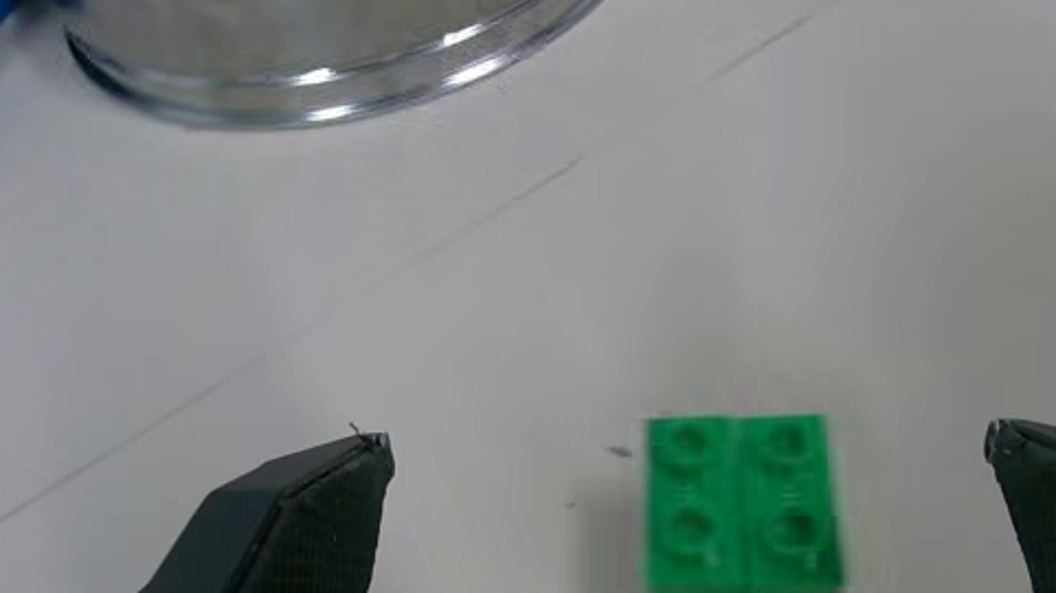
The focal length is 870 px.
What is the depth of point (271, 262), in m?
0.26
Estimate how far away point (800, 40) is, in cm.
28.8
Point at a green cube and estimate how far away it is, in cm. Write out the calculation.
Position in the image: (743, 532)
Edges: (645, 539), (841, 536)
Span in pixels = sqrt((841 - 645)**2 + (539 - 536)**2) = 196 px
Real span ~ 3.1 cm
Distance = focal length * real span / span in pixels = 870 * 3.1 / 196 = 13.8 cm
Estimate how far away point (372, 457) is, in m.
0.10
